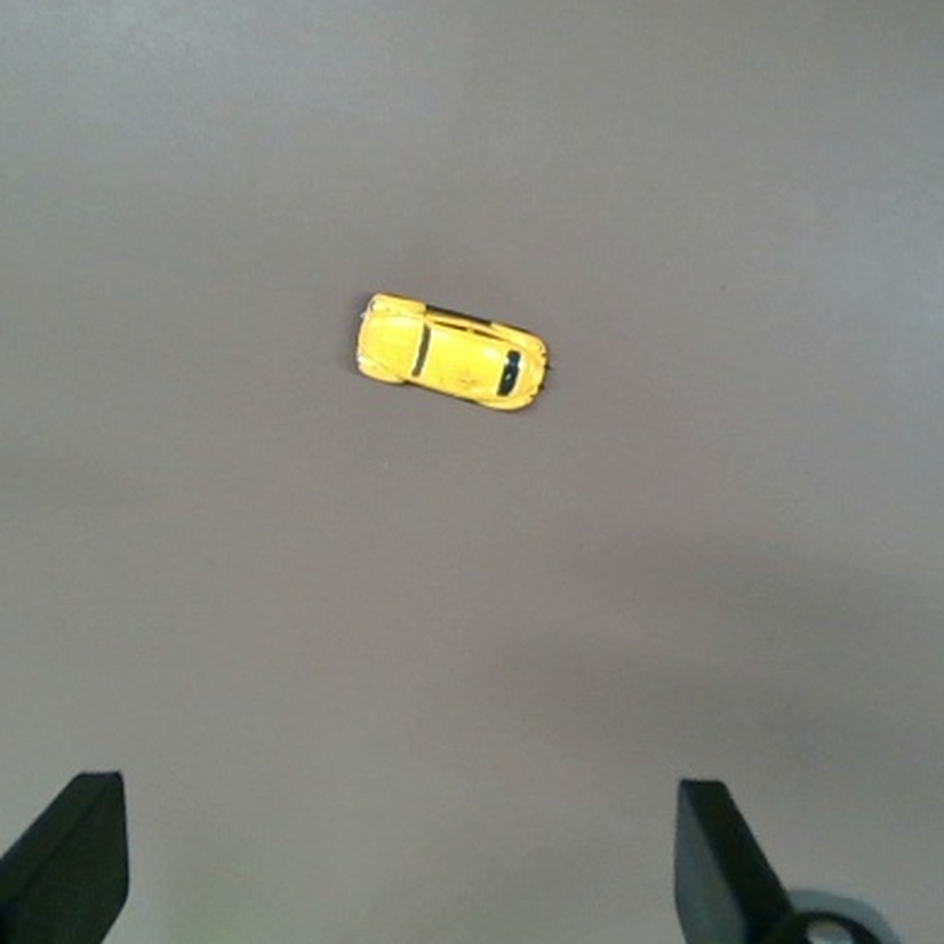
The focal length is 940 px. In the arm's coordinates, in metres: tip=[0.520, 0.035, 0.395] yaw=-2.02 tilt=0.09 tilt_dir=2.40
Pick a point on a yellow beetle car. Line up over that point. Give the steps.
Yellow beetle car: pixel (451, 352)
Where the gripper would land: (463, 422)
Error right in the picture ≈ -0.005 m
Error up in the picture ≈ 0.045 m
Picture right, in the arm's axes = (cos(yaw), sin(yaw)) = (cos(-2.02), sin(-2.02)) = (-0.434, -0.901)
Picture up, in the arm's axes = (-sin(yaw), cos(yaw)) = (0.901, -0.434)
Move = error right × picture right + error up × picture up = -0.005 × (-0.434, -0.901) + 0.045 × (0.901, -0.434) = (0.043, -0.015) m
Target = tip + move = (0.520, 0.035) + (0.043, -0.015) = (0.563, 0.020) m
Distance to move = √(0.043² + (-0.015)²) = 0.046 m
Lined up before moving (within 0.02 m)? 0.046 ≥ 0.02, so no
